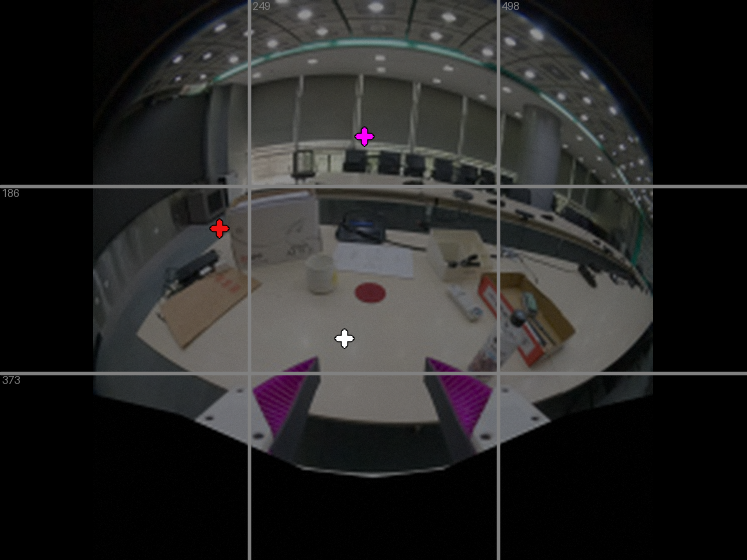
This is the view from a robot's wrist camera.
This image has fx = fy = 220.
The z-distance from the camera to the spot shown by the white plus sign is 492 millimetres.
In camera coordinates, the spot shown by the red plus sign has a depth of 2948 millimetres.
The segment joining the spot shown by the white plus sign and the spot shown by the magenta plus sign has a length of 5291 millimetres.
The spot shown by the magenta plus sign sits 4414 millimetres from the camera.
